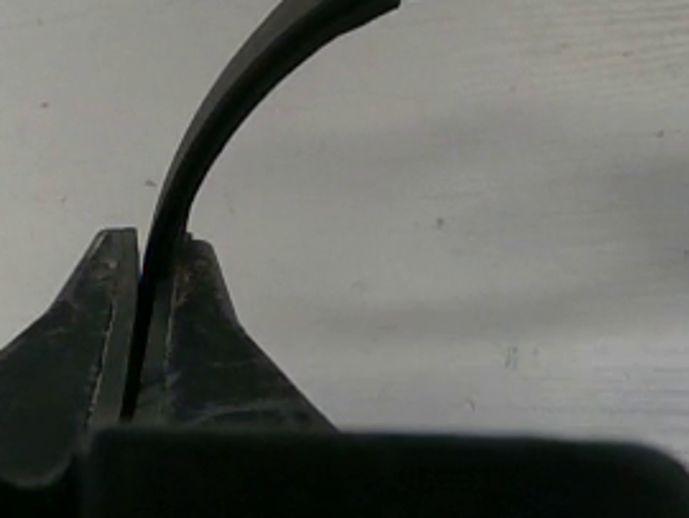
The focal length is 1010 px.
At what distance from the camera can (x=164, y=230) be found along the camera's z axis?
0.417 feet

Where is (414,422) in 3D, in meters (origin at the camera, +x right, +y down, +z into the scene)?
(0.020, 0.050, 0.323)

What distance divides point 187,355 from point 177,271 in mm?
29

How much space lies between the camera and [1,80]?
33.6cm

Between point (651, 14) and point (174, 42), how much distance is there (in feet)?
0.48

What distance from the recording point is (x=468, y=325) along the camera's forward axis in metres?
0.32

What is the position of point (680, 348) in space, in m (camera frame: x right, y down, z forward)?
(0.094, 0.024, 0.307)

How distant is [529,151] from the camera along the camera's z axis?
30.7 centimetres

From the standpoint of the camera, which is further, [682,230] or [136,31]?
[136,31]

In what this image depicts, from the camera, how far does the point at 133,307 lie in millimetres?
113

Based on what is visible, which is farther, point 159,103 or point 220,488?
point 159,103

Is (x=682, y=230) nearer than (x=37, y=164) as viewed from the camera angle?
Yes

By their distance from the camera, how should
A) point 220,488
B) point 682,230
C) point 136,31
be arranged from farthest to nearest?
point 136,31, point 682,230, point 220,488

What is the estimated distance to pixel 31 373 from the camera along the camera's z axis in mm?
90

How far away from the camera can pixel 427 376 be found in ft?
1.05

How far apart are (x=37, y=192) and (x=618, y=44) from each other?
7.63 inches

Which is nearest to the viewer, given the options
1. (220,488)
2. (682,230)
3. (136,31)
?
(220,488)

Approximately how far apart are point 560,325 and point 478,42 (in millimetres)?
88

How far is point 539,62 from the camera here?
0.30 meters

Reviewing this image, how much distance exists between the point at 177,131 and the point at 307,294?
6.8 cm

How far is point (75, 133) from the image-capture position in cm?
33.3

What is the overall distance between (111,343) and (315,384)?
230 millimetres

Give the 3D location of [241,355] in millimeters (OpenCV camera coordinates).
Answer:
(-10, 9, 98)
